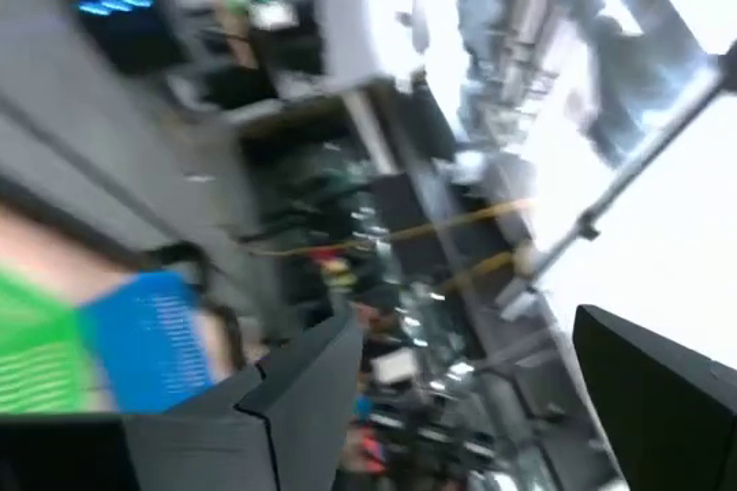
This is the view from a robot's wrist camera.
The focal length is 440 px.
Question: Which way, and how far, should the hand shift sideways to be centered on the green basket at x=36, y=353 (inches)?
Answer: Approximately 10.8 inches left.

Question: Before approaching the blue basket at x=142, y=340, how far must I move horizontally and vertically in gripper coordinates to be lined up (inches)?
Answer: It's 10.9 inches left and 6.4 inches down.

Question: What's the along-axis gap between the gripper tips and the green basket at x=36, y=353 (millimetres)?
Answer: Approx. 155 millimetres.

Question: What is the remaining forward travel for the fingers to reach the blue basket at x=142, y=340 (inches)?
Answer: The blue basket at x=142, y=340 is 10.1 inches ahead.

